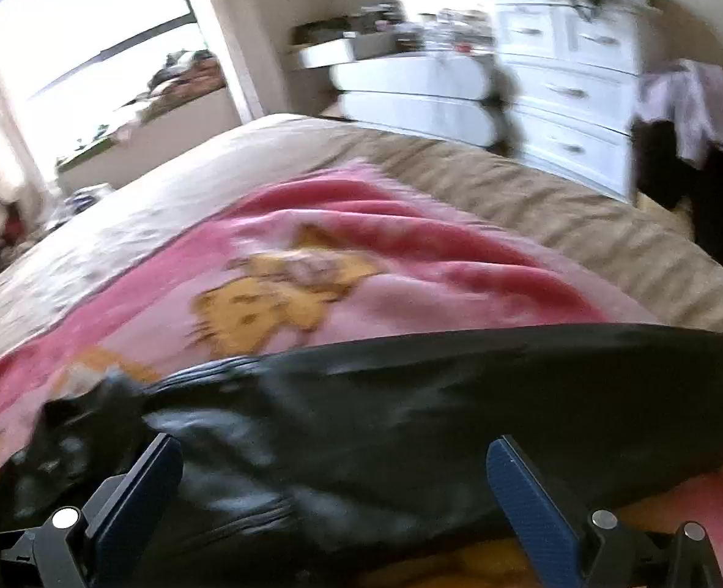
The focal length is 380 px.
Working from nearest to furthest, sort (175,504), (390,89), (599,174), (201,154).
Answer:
(175,504), (599,174), (201,154), (390,89)

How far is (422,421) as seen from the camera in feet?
0.726

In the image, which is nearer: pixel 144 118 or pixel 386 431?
pixel 386 431

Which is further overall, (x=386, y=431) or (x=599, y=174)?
(x=599, y=174)

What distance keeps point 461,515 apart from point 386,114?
74.66 inches

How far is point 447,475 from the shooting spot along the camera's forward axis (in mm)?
188

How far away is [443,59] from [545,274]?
1.317 metres

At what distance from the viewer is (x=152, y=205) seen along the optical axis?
897 mm

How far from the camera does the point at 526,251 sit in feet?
1.150

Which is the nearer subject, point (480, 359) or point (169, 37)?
point (480, 359)

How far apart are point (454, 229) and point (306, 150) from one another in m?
0.593

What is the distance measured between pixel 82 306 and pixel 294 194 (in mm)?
426

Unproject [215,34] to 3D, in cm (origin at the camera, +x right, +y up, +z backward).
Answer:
(-95.9, 185.0, -201.8)

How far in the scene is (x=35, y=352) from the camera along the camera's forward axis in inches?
18.61

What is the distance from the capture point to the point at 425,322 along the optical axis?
31.8 cm

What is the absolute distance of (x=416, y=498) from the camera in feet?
0.588

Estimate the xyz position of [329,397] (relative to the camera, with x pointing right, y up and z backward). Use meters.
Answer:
(-0.022, -0.071, -0.250)

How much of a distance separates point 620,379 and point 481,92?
1296 millimetres

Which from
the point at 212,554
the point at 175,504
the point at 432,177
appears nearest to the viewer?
the point at 212,554

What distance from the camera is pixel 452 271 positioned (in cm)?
35.0

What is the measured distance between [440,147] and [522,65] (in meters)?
0.741

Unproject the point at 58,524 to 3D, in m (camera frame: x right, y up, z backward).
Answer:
(-0.067, -0.049, -0.050)

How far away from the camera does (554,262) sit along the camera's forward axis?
336mm
